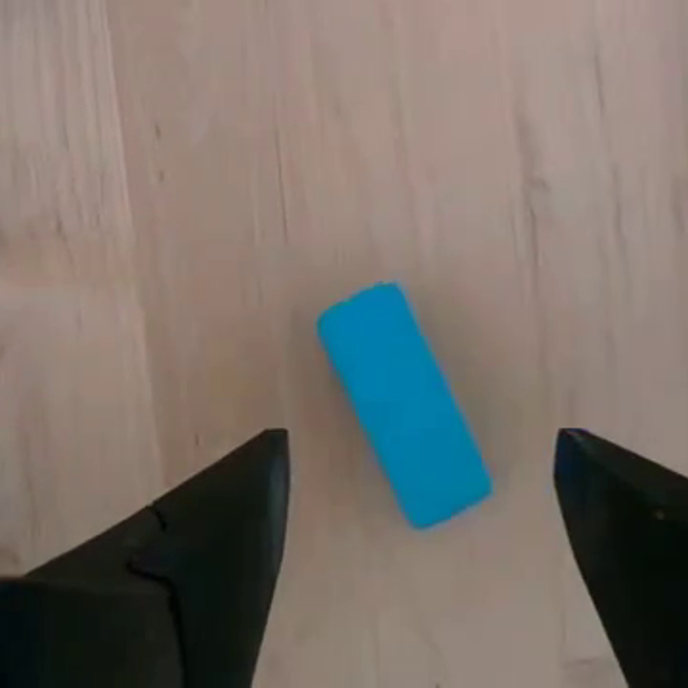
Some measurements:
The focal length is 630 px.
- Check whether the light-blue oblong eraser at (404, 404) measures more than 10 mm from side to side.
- Yes
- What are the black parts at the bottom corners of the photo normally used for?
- They look like gripper fingers, which are used for grasping and holding things.
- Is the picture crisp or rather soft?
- It's rather soft and slightly blurry, with little fine detail.
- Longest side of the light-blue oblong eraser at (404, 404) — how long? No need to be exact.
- The estimated length of the light-blue oblong eraser at (404, 404) is 56 mm.
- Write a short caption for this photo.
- A bright blue block lies on a pale wooden surface between two black gripper fingers.
